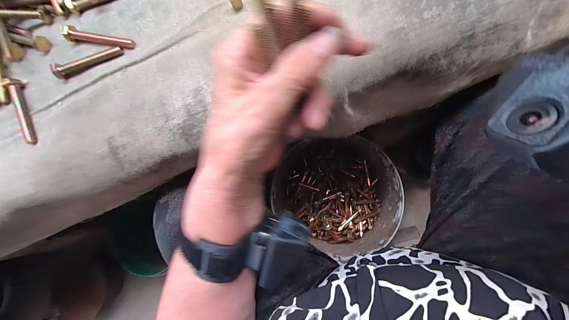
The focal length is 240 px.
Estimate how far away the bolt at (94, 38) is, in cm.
22.5
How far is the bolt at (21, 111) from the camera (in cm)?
22.7
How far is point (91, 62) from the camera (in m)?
0.22
